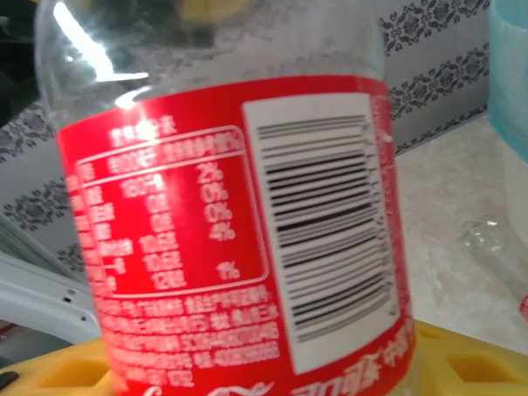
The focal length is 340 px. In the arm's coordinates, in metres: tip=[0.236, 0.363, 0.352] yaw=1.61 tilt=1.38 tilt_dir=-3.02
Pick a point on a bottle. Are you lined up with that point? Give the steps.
Bottle: pixel (220, 119)
Spot straight below the gripper: (281, 335)
Gap right in the picture ≈ 0.014 m, after correcting for the viewing angle (in raw pixels, the point is left of the landing spot)
Gap up in the picture ≈ -0.003 m
Picture right, in the arm's axes = (cos(yaw), sin(yaw)) = (cos(1.61), sin(1.61)) = (-0.039, 0.999)
Picture up, in the arm's axes = (-sin(yaw), cos(yaw)) = (-0.999, -0.039)
Move = gap right × picture right + gap up × picture up = 0.014 × (-0.039, 0.999) + (-0.003) × (-0.999, -0.039) = (0.002, 0.014) m
New position = tip + move = (0.236, 0.363) + (0.002, 0.014) = (0.238, 0.377) m
Distance to move = √(0.002² + 0.014²) = 0.014 m
Lined up (within 0.02 m)? 0.014 < 0.02, so yes
